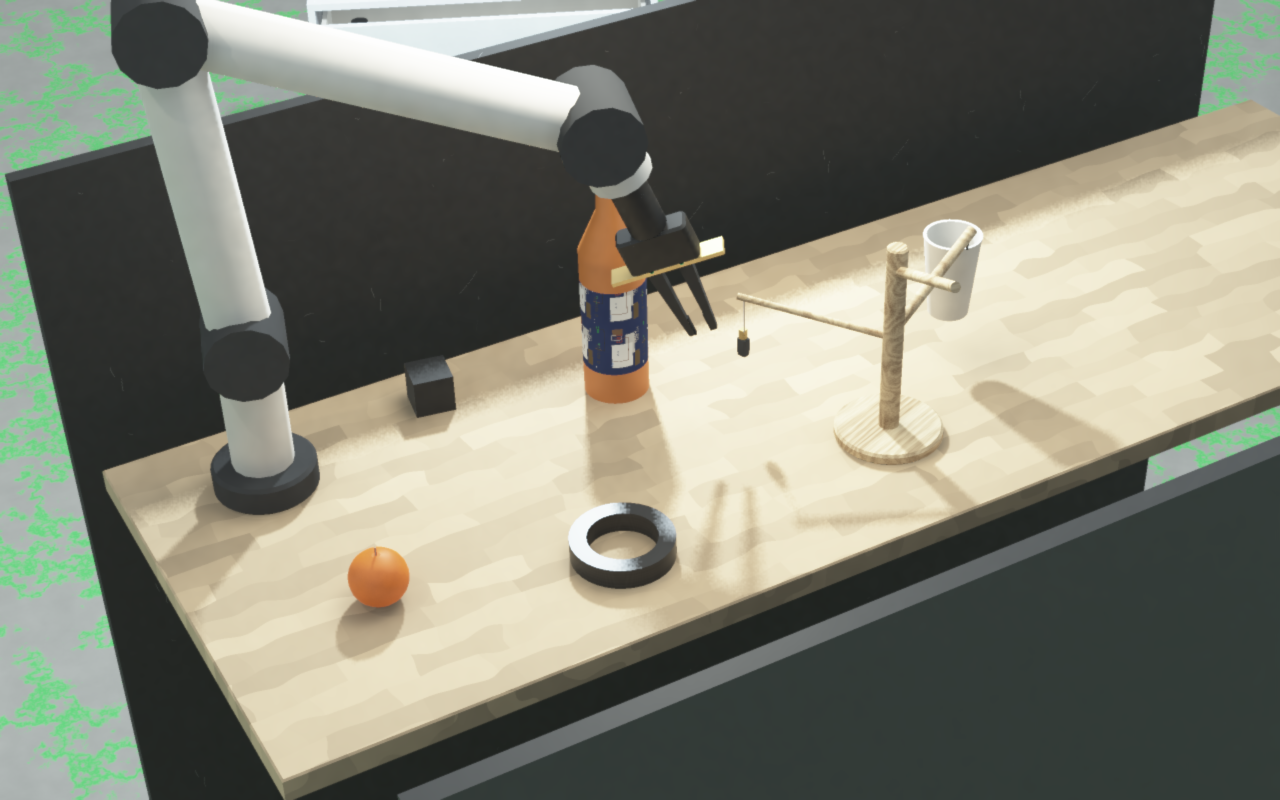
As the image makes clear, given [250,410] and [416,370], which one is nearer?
[250,410]

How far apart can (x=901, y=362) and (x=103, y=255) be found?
2.921 feet

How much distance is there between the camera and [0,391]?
392.4 cm

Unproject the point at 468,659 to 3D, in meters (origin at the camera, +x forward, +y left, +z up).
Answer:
(2.069, 0.169, -0.256)

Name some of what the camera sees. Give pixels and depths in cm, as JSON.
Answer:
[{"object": "bottle", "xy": [611, 315], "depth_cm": 234.5}]

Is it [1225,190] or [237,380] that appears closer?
[237,380]

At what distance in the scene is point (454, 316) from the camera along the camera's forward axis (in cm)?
261.1

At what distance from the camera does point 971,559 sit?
3.38 m

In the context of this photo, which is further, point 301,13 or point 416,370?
point 301,13

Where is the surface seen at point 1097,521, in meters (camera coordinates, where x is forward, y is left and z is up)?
(1.728, -0.377, -0.100)

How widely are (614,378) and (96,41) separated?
3156mm

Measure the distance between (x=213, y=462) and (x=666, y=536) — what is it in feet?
1.67

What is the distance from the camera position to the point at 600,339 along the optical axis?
236.8 cm

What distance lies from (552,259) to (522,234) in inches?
2.47

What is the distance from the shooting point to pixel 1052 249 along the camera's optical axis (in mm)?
2665

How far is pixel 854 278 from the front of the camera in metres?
2.62

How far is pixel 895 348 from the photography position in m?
2.27

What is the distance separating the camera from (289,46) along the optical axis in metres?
1.98
